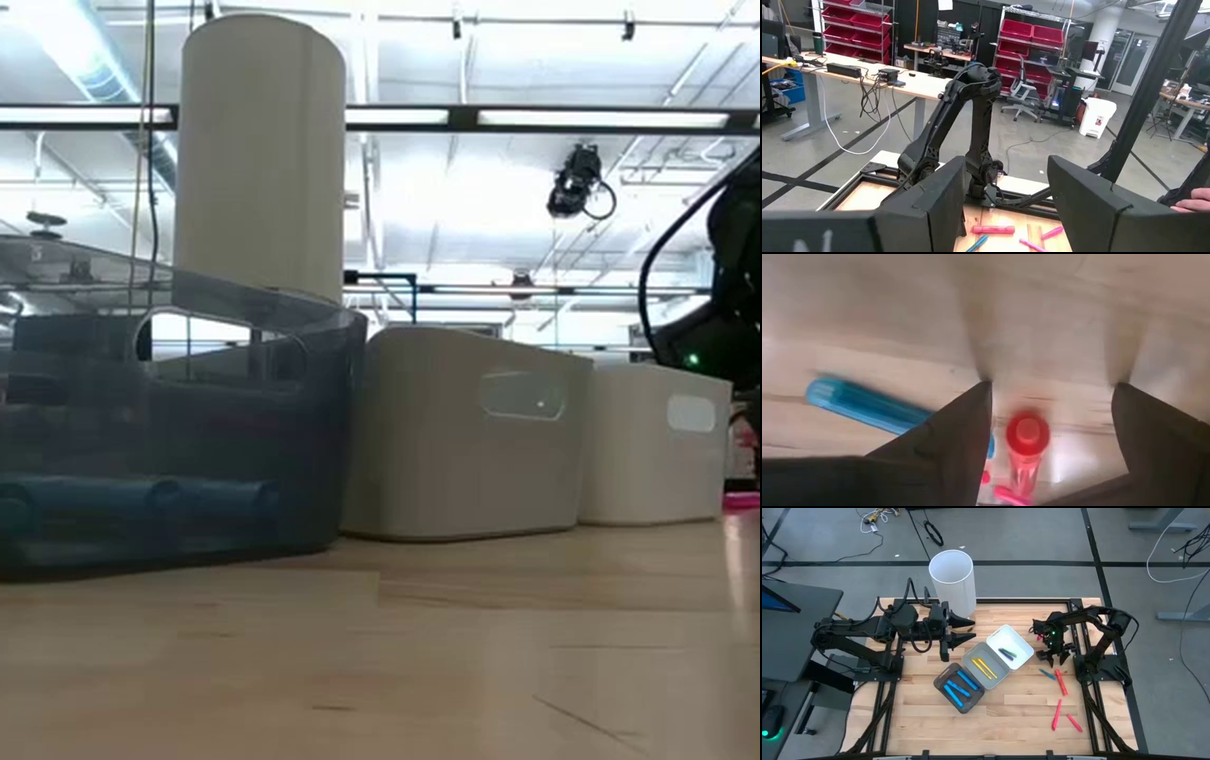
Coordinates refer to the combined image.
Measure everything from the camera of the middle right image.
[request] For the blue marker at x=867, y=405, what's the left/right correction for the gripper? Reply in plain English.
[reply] Laterally, the blue marker at x=867, y=405 lies away from the gripper tips by 6.9 centimeters left.
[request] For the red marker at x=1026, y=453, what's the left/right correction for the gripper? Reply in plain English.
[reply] Laterally, the red marker at x=1026, y=453 lies away from the gripper tips by 1.0 centimeters left.
